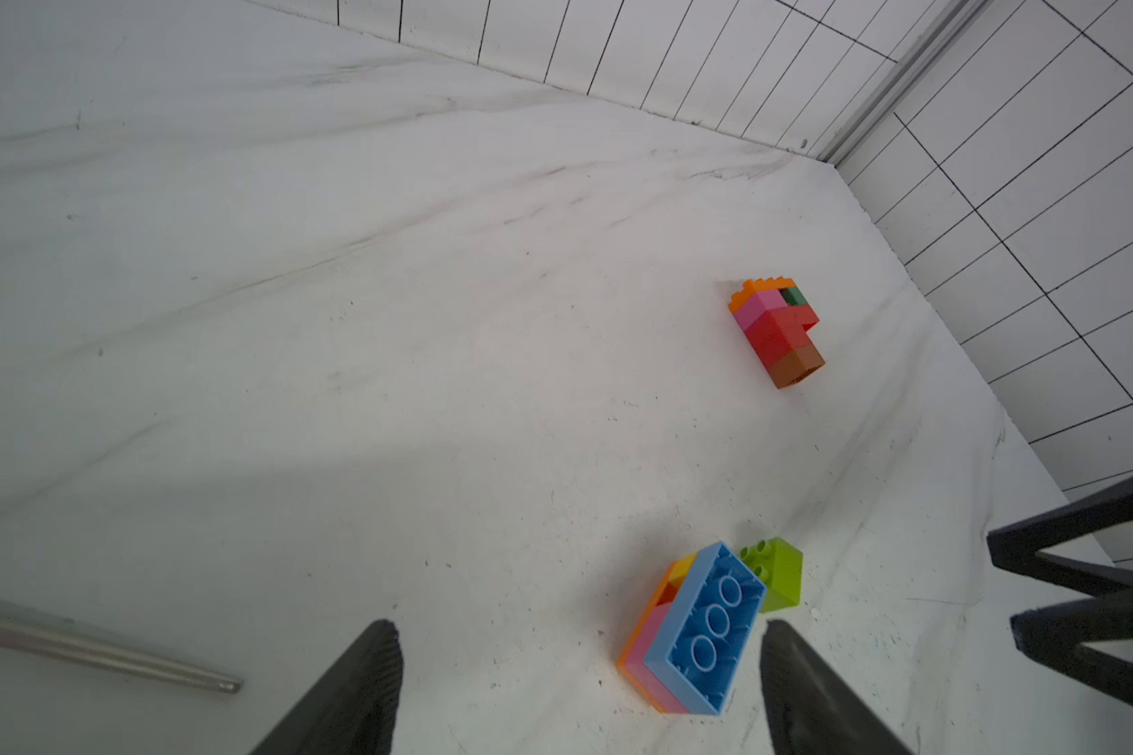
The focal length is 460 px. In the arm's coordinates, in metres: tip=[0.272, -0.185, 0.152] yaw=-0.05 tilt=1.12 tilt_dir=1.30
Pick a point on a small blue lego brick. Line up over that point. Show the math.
Small blue lego brick: at (692, 658)
Going straight down, the gripper lands at: (446, 679)
Gap right in the image ≈ 0.095 m
Gap up in the image ≈ 0.008 m
Image right, in the arm's axes = (cos(yaw), sin(yaw)) = (cos(-0.05), sin(-0.05)) = (0.999, -0.050)
Image up, in the arm's axes = (-sin(yaw), cos(yaw)) = (0.050, 0.999)
Move = gap right · image right + gap up · image up = 0.095 · (0.999, -0.050) + 0.008 · (0.050, 0.999) = (0.095, 0.003) m
New position = tip + move = (0.272, -0.185) + (0.095, 0.003) = (0.367, -0.182) m
Distance to move = √(0.095² + 0.003²) = 0.095 m
Lined up before moving (within 0.02 m)? 0.095 ≥ 0.02, so no
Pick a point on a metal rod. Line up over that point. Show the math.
Metal rod: at (48, 641)
Going straight down, the gripper lands at: (446, 679)
Gap right in the image ≈ -0.136 m
Gap up in the image ≈ 0.007 m
Image right, in the arm's axes = (cos(yaw), sin(yaw)) = (cos(-0.05), sin(-0.05)) = (0.999, -0.050)
Image up, in the arm's axes = (-sin(yaw), cos(yaw)) = (0.050, 0.999)
Move = gap right · image right + gap up · image up = -0.136 · (0.999, -0.050) + 0.007 · (0.050, 0.999) = (-0.136, 0.014) m
New position = tip + move = (0.272, -0.185) + (-0.136, 0.014) = (0.136, -0.171) m
Distance to move = √((-0.136)² + 0.014²) = 0.137 m
Lined up before moving (within 0.02 m)? 0.137 ≥ 0.02, so no
